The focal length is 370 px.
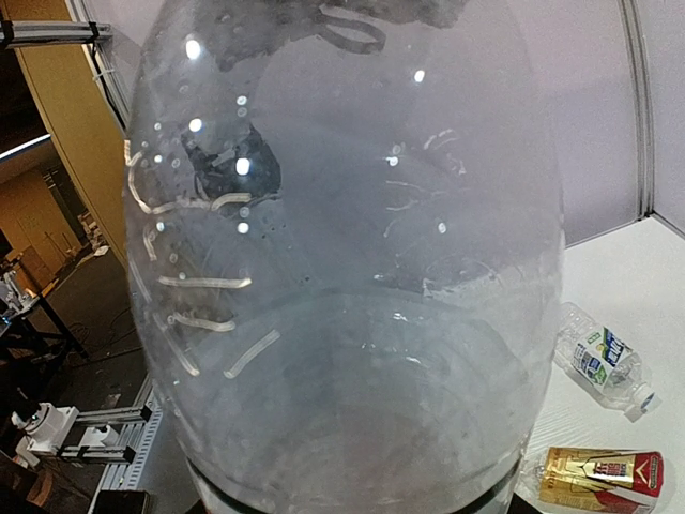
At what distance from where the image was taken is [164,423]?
68.0 centimetres

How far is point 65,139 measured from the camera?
1.247 metres

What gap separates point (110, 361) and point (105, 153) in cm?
225.1

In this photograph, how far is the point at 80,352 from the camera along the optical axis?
3176 mm

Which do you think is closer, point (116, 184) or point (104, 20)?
point (104, 20)

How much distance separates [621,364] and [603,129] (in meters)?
0.510

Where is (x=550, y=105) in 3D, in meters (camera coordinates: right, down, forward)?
(0.415, -0.292, 0.582)

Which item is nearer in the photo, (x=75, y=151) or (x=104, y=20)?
(x=104, y=20)

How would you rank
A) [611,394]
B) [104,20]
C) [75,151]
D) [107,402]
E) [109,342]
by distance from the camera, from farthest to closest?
[109,342] → [107,402] → [75,151] → [104,20] → [611,394]

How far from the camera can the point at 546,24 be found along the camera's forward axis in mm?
497

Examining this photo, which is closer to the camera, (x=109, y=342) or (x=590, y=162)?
(x=590, y=162)

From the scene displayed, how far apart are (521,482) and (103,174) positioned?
1751mm

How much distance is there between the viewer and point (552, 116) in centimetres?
59.2

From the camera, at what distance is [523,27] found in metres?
0.503

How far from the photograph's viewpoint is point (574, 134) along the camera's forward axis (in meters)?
0.609

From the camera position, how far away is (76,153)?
4.231ft

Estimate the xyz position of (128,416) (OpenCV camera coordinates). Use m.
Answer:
(-0.477, 0.368, 0.713)

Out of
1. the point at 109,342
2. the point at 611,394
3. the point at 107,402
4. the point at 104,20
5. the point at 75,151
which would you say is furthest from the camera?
the point at 109,342

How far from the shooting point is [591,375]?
0.405 metres

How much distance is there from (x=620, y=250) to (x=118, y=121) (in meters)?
1.011

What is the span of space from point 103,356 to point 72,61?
2743mm

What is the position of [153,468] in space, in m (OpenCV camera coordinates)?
(-0.349, 0.406, 0.573)

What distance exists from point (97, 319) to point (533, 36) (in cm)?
447.0
